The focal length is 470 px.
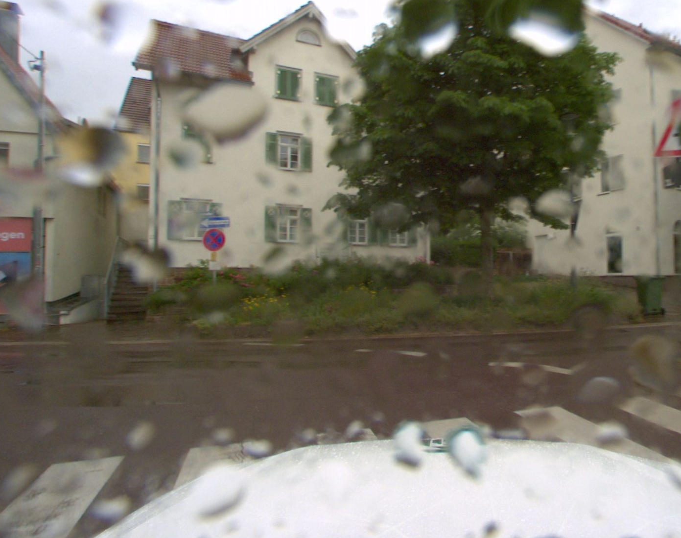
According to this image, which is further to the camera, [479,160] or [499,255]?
[499,255]

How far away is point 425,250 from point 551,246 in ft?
28.3

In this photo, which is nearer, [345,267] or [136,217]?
[345,267]

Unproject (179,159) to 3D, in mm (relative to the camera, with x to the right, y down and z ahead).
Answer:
(-5179, -3642, 17306)

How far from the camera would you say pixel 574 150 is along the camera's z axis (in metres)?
9.72

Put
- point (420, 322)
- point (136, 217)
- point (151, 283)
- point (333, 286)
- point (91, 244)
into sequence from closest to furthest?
point (420, 322) → point (333, 286) → point (151, 283) → point (91, 244) → point (136, 217)

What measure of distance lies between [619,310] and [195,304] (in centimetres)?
1187

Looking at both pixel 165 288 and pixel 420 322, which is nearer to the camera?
pixel 420 322

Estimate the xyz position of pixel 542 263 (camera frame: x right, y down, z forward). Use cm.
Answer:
(1114, -31, 2451)

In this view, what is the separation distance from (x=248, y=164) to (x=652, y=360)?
49.1 feet

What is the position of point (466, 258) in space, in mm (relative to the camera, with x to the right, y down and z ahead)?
(6157, -478, 22257)

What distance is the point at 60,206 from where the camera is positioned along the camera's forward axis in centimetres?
1721

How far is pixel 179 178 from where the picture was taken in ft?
56.7

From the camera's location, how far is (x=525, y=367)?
645 cm

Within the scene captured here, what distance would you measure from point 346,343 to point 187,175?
32.7ft

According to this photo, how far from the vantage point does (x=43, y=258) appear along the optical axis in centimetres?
1630

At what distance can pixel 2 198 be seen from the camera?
16.2m

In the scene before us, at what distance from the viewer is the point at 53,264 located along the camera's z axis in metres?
16.6

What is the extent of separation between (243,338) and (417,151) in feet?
19.5

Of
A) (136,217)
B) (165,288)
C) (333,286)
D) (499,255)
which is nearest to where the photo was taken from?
(333,286)

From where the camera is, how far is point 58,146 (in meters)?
16.7

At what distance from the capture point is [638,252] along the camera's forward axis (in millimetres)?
18663

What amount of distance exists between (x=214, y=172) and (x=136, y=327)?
5.57 metres
